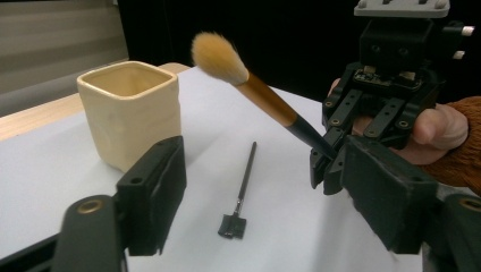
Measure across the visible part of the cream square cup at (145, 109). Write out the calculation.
True size ~ 9.7 cm
Edges: (90, 126), (177, 100)
Size in the image = sqrt((177 - 90)**2 + (126 - 100)**2) = 91 px
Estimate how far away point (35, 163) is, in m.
0.293
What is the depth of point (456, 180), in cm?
25.5
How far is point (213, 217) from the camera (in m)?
0.263
